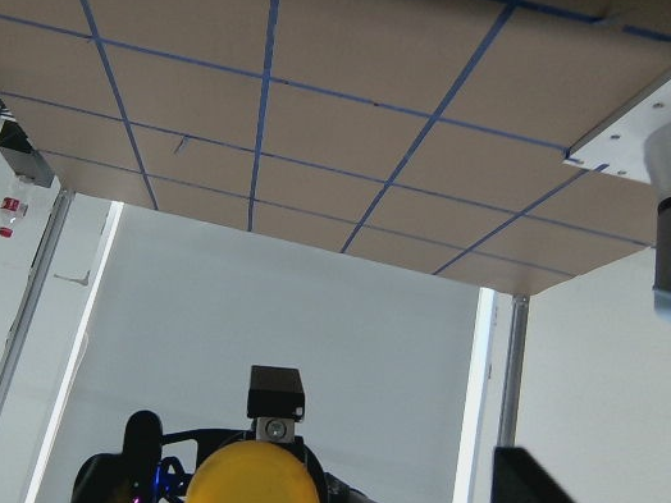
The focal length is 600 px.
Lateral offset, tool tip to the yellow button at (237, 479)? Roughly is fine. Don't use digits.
left: twenty-six millimetres

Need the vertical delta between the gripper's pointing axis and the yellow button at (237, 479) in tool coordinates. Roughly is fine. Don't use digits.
down: eighty-one millimetres

